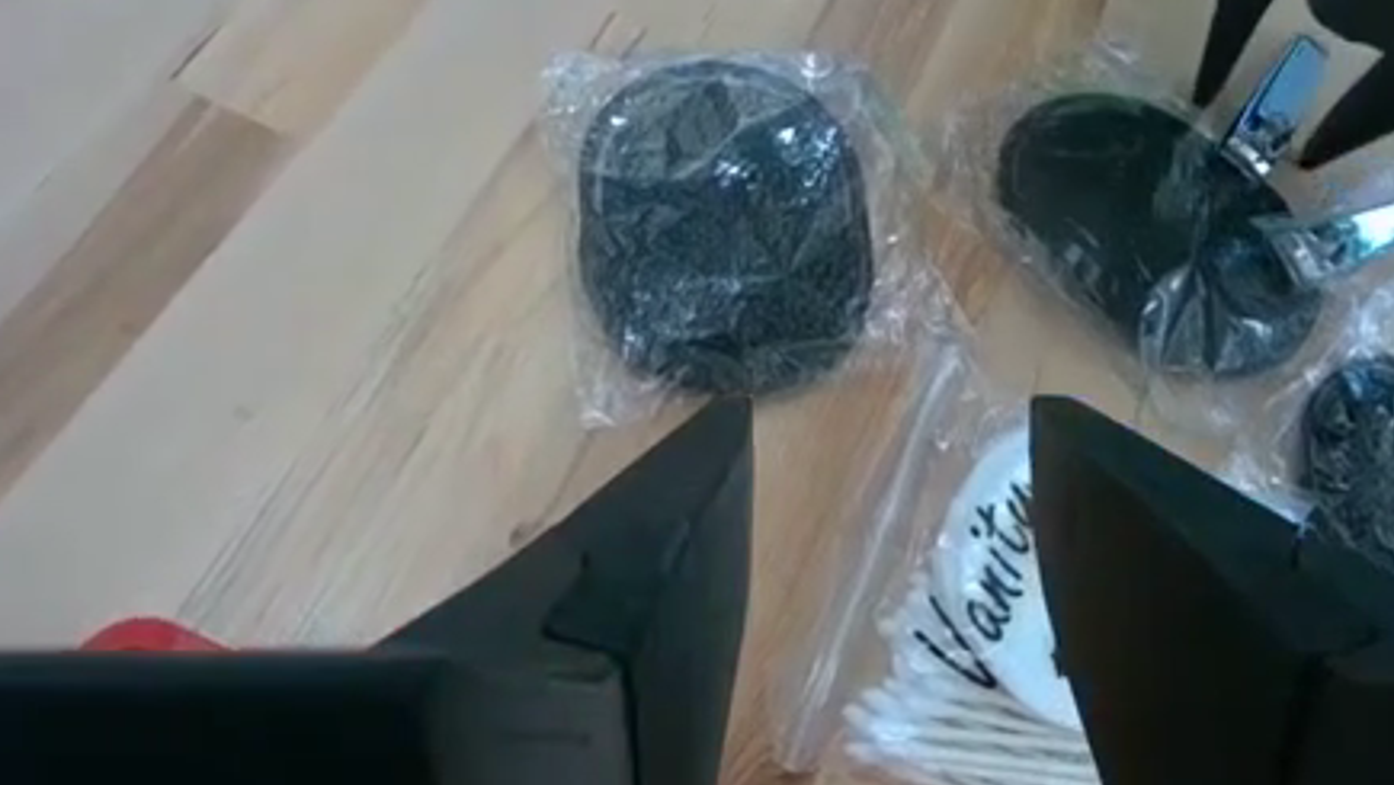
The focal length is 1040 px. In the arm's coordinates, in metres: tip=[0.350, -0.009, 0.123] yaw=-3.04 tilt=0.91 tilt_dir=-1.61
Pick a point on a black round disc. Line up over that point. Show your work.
Black round disc: pixel (1129, 193)
Going straight down, the gripper lands at: (751, 671)
Gap right in the picture ~ 0.099 m
Gap up in the picture ~ 0.125 m
Picture right, in the arm's axes = (cos(yaw), sin(yaw)) = (cos(-3.04), sin(-3.04)) = (-0.995, -0.101)
Picture up, in the arm's axes = (-sin(yaw), cos(yaw)) = (0.101, -0.995)
Move = gap right * picture right + gap up * picture up = 0.099 * (-0.995, -0.101) + 0.125 * (0.101, -0.995) = (-0.086, -0.134) m
New position = tip + move = (0.350, -0.009) + (-0.086, -0.134) = (0.264, -0.143) m
Length of the move = sqrt((-0.086)**2 + (-0.134)**2) = 0.159 m
Lined up before moving (within 0.02 m)? 0.159 >= 0.02, so no
